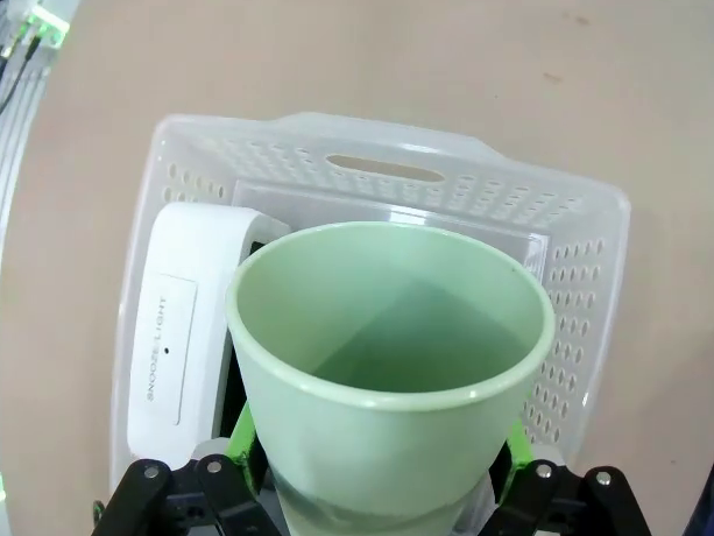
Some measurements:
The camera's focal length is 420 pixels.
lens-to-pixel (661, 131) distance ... 19.3 cm.
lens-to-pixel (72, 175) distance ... 30.2 cm.
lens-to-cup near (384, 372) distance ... 14.1 cm.
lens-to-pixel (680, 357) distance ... 18.4 cm.
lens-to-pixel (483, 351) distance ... 11.7 cm.
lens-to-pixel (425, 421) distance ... 6.9 cm.
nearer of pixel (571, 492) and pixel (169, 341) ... Pixel (571, 492).
